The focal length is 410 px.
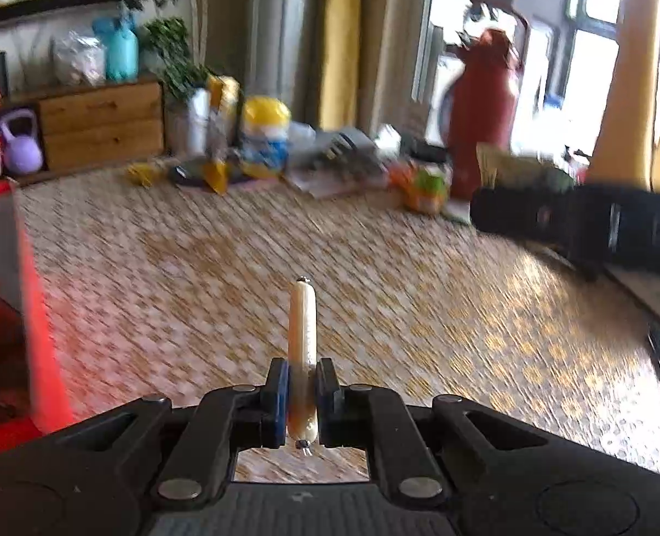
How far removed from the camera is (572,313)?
1.245 feet

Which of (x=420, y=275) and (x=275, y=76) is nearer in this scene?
(x=420, y=275)

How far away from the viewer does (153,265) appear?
36.9 cm

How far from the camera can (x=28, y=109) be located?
1.159 metres

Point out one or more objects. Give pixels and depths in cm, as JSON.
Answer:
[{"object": "sausage stick", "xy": [300, 337], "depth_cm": 13.7}]

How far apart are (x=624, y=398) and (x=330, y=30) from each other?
5.103 feet

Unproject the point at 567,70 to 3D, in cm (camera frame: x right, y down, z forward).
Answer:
(158.5, -129.1, 215.1)

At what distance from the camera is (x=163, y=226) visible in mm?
432

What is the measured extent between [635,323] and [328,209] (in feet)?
1.320

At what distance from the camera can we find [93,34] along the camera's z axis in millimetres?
1300

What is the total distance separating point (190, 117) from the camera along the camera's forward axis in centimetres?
150.0

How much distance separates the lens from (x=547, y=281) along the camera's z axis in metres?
0.426

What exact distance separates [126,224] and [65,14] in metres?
1.589

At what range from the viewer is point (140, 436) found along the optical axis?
70 mm

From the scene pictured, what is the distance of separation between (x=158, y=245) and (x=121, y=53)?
1.365m

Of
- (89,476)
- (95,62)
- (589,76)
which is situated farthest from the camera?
(589,76)

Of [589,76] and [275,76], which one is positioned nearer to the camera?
[275,76]

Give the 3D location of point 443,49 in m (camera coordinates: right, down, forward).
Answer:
(0.497, -0.931, 1.533)
